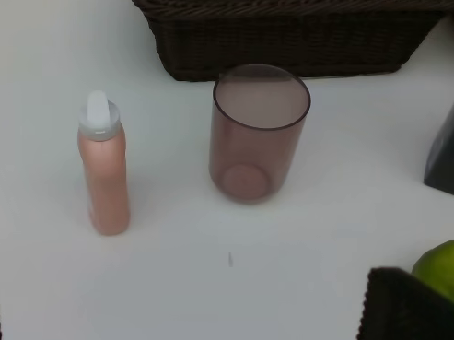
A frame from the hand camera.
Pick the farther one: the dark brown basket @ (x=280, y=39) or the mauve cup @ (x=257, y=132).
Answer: the dark brown basket
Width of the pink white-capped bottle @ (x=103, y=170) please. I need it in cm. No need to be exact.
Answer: 3 centimeters
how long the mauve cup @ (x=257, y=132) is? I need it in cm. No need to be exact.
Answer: 11 centimeters
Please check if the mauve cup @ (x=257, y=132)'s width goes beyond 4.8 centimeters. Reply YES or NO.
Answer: YES
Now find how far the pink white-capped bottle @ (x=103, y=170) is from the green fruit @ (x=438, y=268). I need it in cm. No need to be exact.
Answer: 23 centimeters
